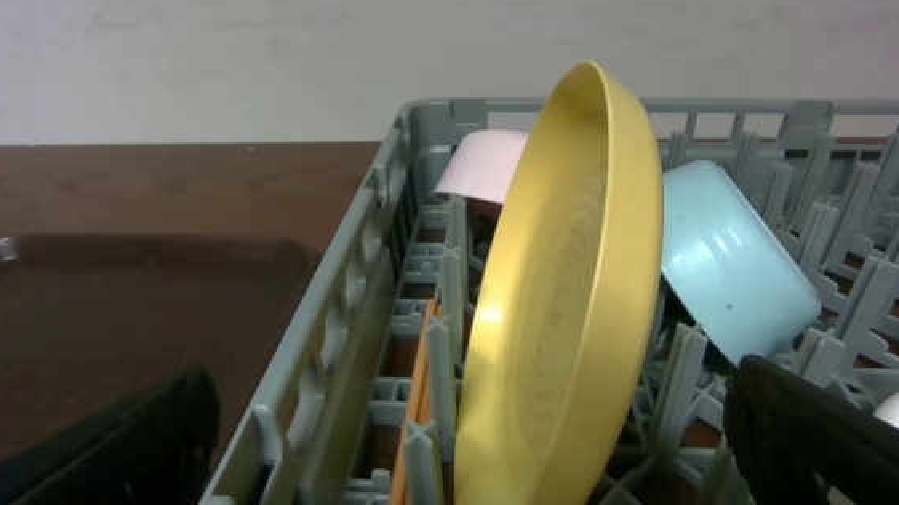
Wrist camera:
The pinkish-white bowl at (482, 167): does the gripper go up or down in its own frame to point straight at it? down
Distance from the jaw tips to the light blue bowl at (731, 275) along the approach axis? 14.0 cm
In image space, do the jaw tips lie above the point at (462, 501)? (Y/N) Y
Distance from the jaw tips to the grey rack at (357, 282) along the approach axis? 16.7 cm
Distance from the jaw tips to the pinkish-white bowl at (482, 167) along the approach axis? 23.8 cm
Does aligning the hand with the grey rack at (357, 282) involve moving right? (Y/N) N
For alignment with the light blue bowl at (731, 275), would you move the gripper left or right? right
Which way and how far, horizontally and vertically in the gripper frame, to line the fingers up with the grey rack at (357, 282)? left: 5.8 cm / down: 7.8 cm
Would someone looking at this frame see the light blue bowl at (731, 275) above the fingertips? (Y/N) Y
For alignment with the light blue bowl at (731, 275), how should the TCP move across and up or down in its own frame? right: 12.6 cm / down: 5.6 cm
